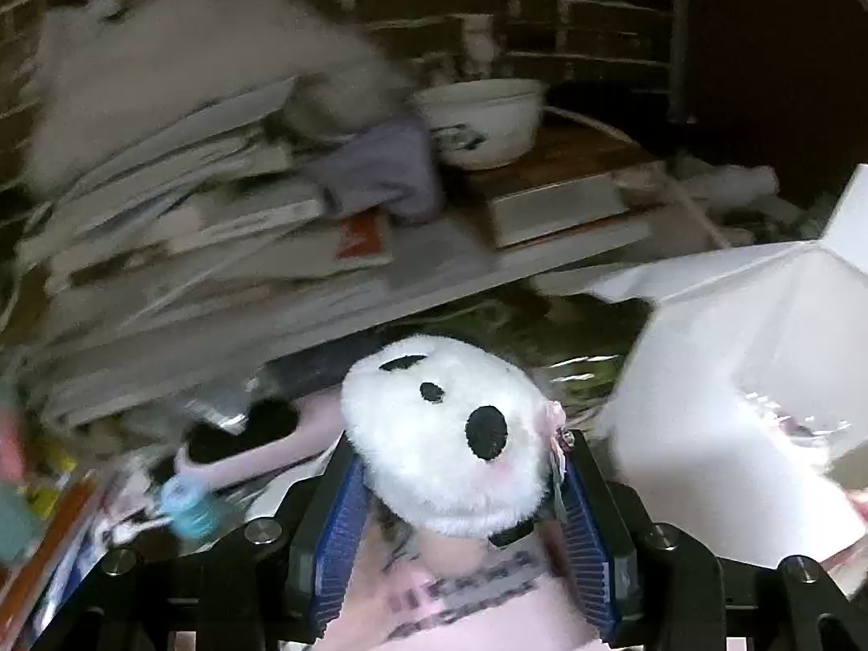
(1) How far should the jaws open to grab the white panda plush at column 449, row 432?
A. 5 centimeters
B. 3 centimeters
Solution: A. 5 centimeters
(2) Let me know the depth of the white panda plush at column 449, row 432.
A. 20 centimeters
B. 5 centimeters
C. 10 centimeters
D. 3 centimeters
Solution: C. 10 centimeters
